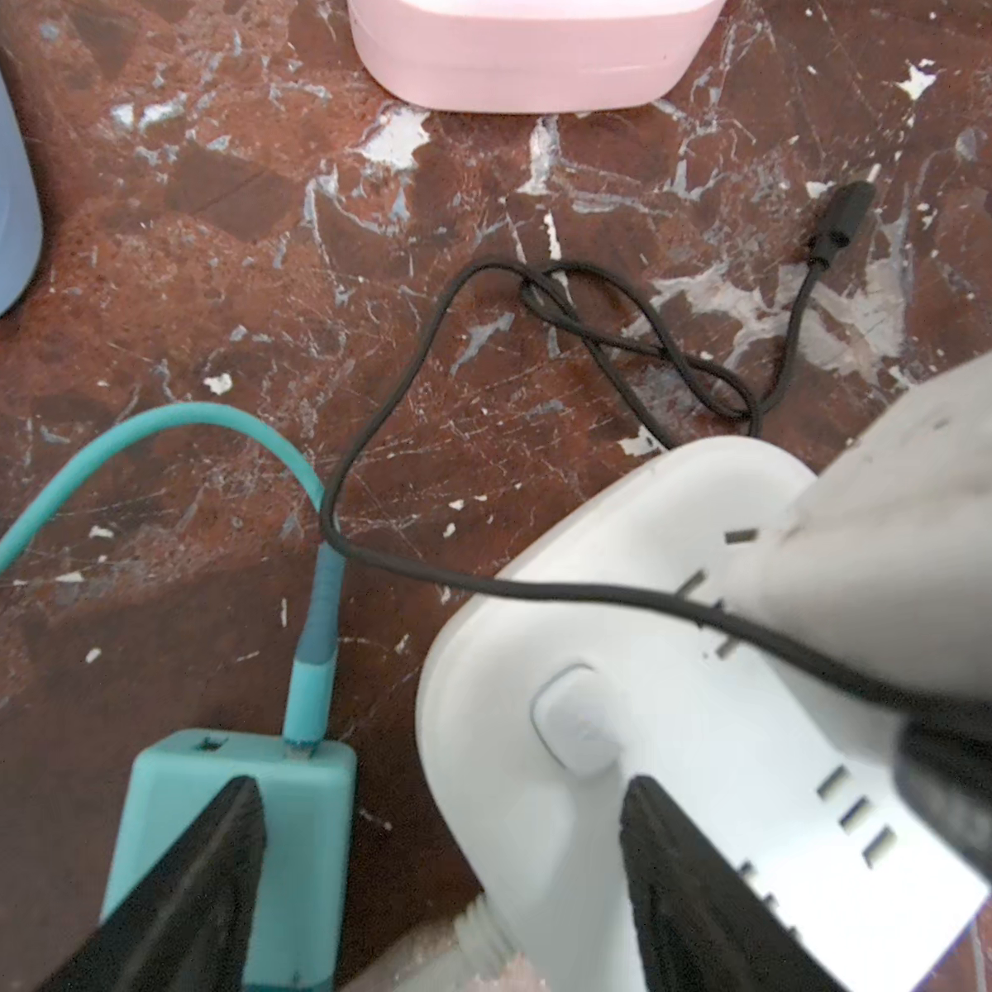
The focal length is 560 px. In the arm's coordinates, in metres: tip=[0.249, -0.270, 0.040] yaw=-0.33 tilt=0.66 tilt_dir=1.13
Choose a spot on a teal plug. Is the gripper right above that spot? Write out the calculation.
Teal plug: at (299, 766)
Where the gripper would land: (435, 805)
Error right in the image ≈ -0.025 m
Error up in the image ≈ 0.005 m
Image right, in the arm's axes = (cos(yaw), sin(yaw)) = (cos(-0.33), sin(-0.33)) = (0.946, -0.324)
Image up, in the arm's axes = (-sin(yaw), cos(yaw)) = (0.324, 0.946)
Move = error right × image right + error up × image up = -0.025 × (0.946, -0.324) + 0.005 × (0.324, 0.946) = (-0.022, 0.013) m
Target = tip + move = (0.249, -0.270) + (-0.022, 0.013) = (0.227, -0.257) m
Length of the move = √((-0.022)² + 0.013²) = 0.026 m
Lined up (within 0.02 m)? 0.026 ≥ 0.02, so no
